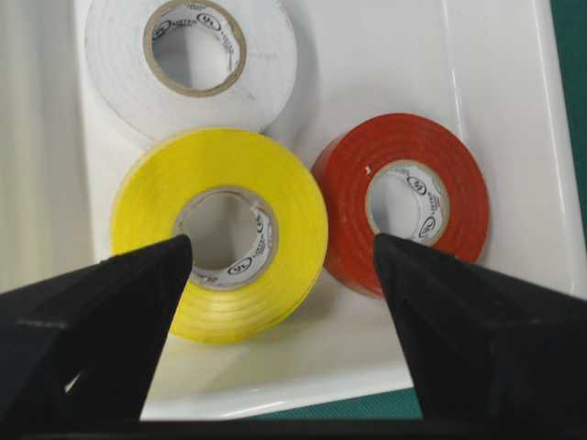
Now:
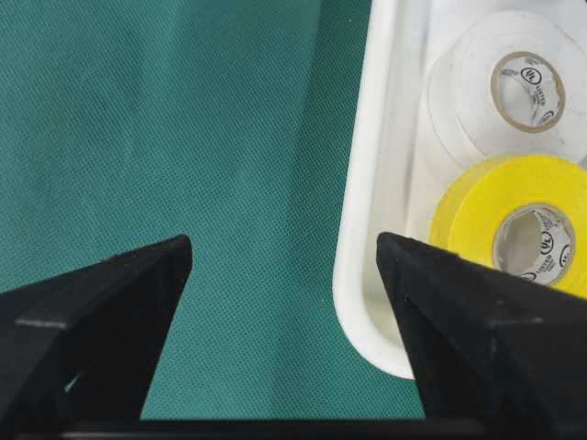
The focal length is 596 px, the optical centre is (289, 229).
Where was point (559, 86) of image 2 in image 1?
[235, 30]
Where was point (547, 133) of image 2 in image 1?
[229, 91]
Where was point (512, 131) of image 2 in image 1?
[181, 101]
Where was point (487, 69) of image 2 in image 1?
[135, 32]
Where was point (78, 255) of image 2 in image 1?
out of view
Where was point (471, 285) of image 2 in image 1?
on the gripper
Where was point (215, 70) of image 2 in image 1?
out of view
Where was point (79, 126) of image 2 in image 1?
out of view
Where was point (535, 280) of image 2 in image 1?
[247, 270]
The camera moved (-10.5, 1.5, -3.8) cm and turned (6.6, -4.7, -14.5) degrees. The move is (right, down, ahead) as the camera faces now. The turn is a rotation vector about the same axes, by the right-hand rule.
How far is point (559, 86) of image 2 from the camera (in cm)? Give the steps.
Match in image 1: (235, 30)
Lens distortion: small
With the camera's turn undone = (235, 30) rotated by (-6.6, 4.7, 14.5) degrees = (326, 102)
Disparity in x = 326 - 559 = -233 px
Pixels from centre = 326 - 289 = 37 px
Depth = (focal length × move right - pixels from centre × move ahead) / disparity = (596 × (-10.5) - 37 × (-3.8)) / (-233) = (-6258 - (-140.6)) / (-233) = -6117.4 / (-233) = 26.3 cm
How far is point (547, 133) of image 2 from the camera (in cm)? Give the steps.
Match in image 1: (229, 91)
Lens distortion: small
With the camera's turn undone = (229, 91) rotated by (-6.6, 4.7, 14.5) degrees = (305, 157)
Disparity in x = 305 - 547 = -242 px
Pixels from centre = 305 - 289 = 16 px
Depth = (focal length × move right - pixels from centre × move ahead) / disparity = (596 × (-10.5) - 16 × (-3.8)) / (-242) = (-6258 - (-60.8)) / (-242) = -6197.2 / (-242) = 25.6 cm
